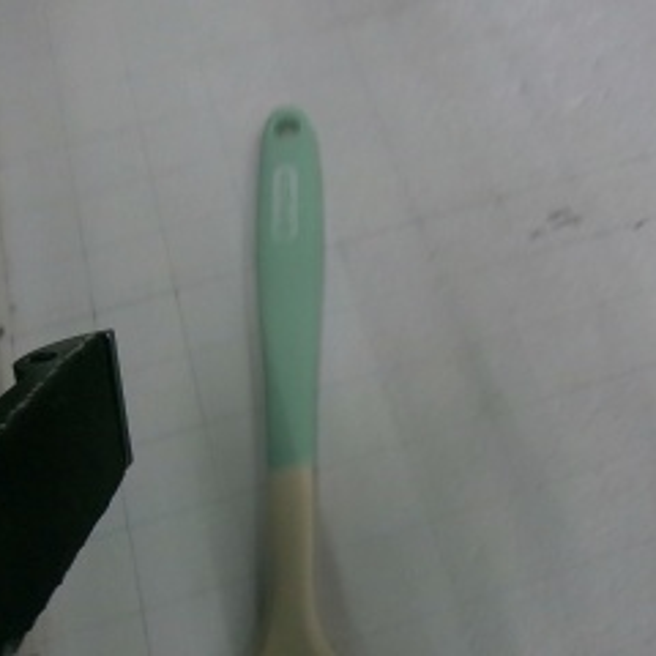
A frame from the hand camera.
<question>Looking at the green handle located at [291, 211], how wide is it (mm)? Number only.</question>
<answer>17</answer>
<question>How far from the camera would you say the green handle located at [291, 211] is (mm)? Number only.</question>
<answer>171</answer>
